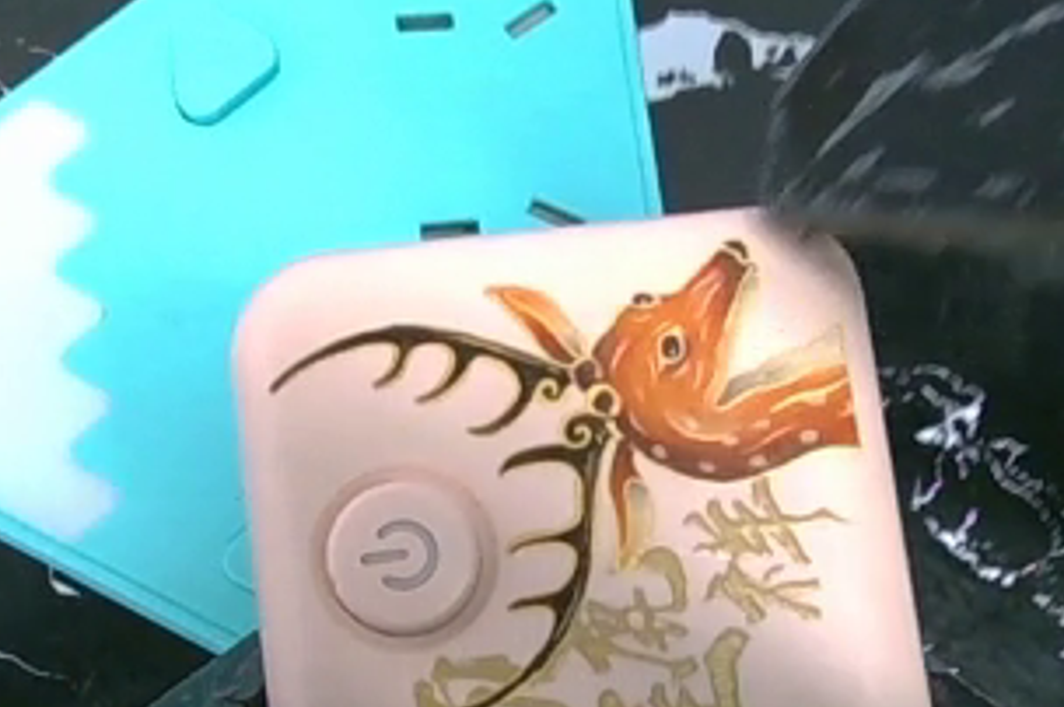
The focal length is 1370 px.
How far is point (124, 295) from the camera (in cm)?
17.1
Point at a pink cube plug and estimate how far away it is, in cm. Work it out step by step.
Pixel: (582, 554)
Endpoints: (257, 598), (897, 498)
Apparent span = sqrt((897 - 257)^2 + (598 - 498)^2) = 648 px
True span ≈ 5.6 cm
Distance = focal length * true span / apparent span = 1370 * 5.6 / 648 = 11.8 cm
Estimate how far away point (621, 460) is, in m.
0.12
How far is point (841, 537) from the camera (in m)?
0.12
